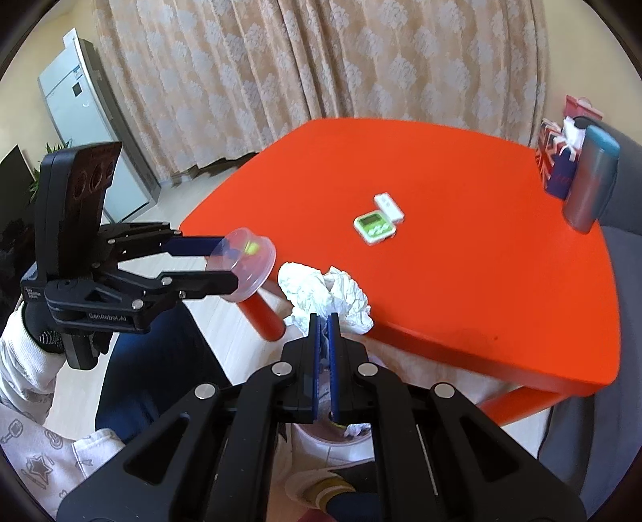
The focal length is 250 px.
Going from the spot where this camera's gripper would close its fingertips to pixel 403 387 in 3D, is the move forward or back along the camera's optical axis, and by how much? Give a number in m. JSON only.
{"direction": "back", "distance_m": 0.062}

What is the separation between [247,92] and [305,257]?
4.184ft

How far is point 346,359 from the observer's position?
0.086 metres

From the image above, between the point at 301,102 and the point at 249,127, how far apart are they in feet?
1.237

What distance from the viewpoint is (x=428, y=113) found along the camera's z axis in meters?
1.030

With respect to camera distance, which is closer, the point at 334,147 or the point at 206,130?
the point at 334,147

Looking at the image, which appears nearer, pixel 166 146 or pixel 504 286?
pixel 504 286

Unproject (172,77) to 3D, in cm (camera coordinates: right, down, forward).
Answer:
(-94.4, -115.9, 102.0)

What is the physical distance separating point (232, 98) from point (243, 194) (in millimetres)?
1176

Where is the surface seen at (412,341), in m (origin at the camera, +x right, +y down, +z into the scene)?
(0.087, 0.078, 0.215)

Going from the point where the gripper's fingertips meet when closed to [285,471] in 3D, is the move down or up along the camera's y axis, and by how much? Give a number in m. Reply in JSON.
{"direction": "down", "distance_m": 0.484}

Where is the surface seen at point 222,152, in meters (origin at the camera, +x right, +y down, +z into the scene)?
(-0.682, -0.739, 1.488)

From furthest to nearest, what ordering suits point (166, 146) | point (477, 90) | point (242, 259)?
1. point (166, 146)
2. point (477, 90)
3. point (242, 259)

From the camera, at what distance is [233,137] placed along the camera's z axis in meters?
1.382

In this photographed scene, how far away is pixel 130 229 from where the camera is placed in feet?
0.558

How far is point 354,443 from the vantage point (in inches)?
13.53

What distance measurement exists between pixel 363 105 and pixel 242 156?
1005mm

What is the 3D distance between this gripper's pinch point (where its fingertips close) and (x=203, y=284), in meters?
0.080

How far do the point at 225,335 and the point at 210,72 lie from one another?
1.419m

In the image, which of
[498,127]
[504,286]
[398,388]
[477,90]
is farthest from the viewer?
[498,127]

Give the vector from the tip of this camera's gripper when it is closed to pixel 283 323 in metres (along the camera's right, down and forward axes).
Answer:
(-0.121, 0.165, 0.634)

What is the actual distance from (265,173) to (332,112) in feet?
2.979

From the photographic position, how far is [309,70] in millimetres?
954

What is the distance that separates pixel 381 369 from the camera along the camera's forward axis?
78mm

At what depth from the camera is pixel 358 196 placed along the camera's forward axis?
35.5cm

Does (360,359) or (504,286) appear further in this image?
(504,286)

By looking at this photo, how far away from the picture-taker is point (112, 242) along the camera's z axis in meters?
0.145
